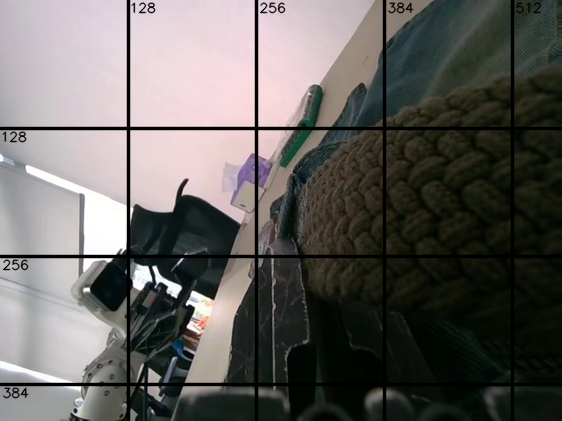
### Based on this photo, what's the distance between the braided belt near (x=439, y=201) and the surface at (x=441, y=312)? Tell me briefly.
Approximately 0.02 meters.

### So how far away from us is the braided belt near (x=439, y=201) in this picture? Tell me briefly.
Roughly 0.06 meters.

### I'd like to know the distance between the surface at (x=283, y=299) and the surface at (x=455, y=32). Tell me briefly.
0.28 meters or so.

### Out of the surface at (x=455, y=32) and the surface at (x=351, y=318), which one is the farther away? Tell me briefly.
The surface at (x=455, y=32), I'd say.

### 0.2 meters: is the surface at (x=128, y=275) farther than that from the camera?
yep

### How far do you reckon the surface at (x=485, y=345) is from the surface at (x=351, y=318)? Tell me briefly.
My estimate is 0.04 meters.

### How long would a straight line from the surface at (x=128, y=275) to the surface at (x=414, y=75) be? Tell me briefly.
Roughly 0.34 meters in a straight line.

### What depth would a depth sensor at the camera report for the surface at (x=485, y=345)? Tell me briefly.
It's about 0.08 meters away.

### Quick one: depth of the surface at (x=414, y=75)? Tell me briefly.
Depth: 0.29 meters.

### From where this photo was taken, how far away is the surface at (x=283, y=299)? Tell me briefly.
Its depth is about 0.06 meters.

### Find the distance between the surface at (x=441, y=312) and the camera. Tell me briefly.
The camera is 0.05 meters from the surface at (x=441, y=312).

